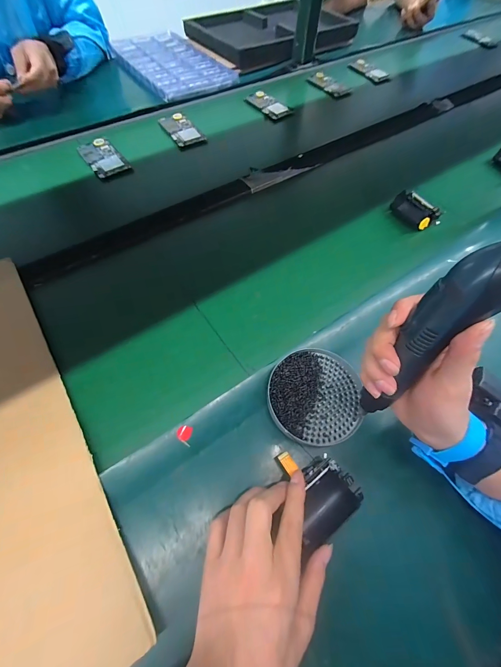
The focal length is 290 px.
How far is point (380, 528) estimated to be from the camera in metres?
0.33

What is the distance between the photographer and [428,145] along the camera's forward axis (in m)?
0.65

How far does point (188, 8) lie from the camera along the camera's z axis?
43.88 inches

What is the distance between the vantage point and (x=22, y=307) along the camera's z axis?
440 millimetres

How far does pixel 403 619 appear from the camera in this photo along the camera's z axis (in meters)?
0.29

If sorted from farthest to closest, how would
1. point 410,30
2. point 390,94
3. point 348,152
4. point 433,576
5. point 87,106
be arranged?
point 390,94 > point 410,30 > point 87,106 > point 348,152 > point 433,576

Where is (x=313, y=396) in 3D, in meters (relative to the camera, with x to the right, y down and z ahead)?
(0.076, 0.076, 0.352)

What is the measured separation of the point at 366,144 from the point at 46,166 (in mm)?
672

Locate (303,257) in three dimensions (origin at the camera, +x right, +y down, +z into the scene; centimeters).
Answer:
(9.3, -13.5, 51.9)

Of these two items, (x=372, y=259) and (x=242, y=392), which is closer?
(x=242, y=392)

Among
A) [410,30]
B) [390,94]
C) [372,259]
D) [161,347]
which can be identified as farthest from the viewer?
[390,94]

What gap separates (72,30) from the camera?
28.32 inches

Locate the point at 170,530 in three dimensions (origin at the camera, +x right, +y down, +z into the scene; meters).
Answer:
(-0.080, 0.198, 0.295)

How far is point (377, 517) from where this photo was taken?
33.5 centimetres

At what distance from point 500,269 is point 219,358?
0.994 ft

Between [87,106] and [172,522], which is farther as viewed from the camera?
[87,106]

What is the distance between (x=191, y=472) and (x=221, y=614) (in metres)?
0.12

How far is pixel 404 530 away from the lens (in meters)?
0.32

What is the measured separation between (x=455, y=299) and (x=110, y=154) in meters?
0.66

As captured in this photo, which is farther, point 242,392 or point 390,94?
point 390,94

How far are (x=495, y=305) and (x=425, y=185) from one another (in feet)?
2.04

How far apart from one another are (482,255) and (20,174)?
73.3cm

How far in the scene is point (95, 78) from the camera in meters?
0.80
